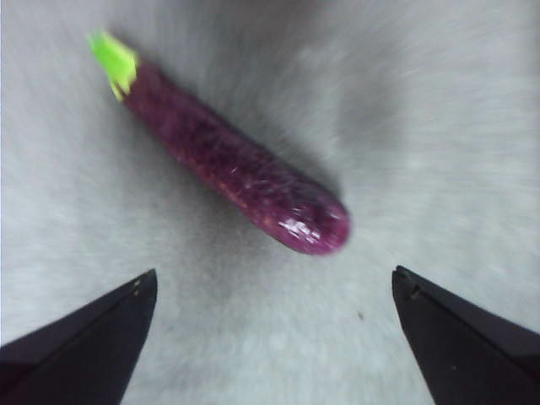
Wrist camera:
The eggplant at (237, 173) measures 4 centimeters across.
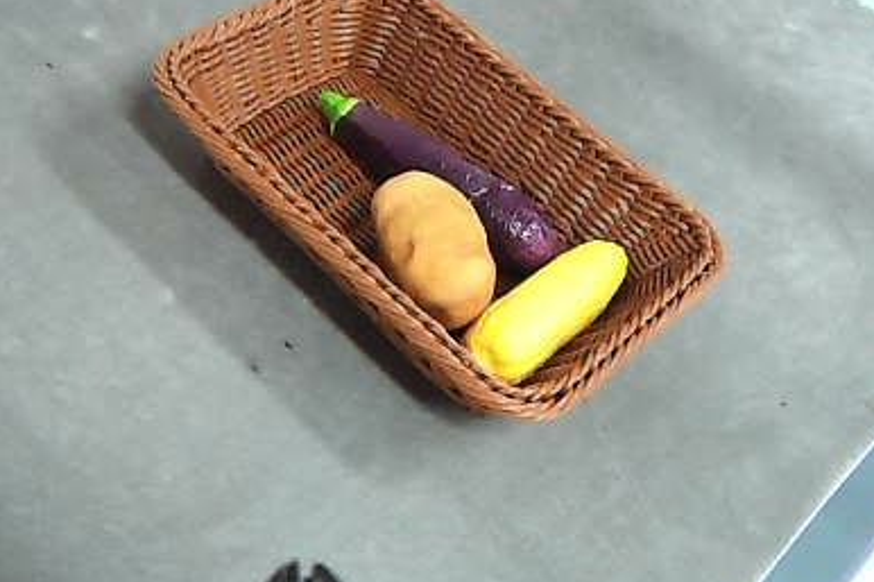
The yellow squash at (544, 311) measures 4 centimeters across.
